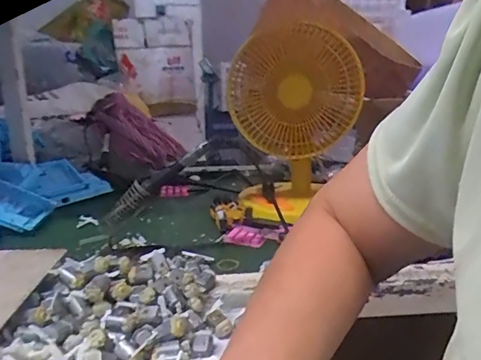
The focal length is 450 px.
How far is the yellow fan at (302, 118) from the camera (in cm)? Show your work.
Edge pixels: (294, 22), (292, 222)
Real size ≈ 34.5 cm
Size in the image = √((294 − 292)² + (222 − 22)²) = 200 px
Distance = focal length × real size / size in the image = 450 × 34.5 / 200 = 77.6 cm
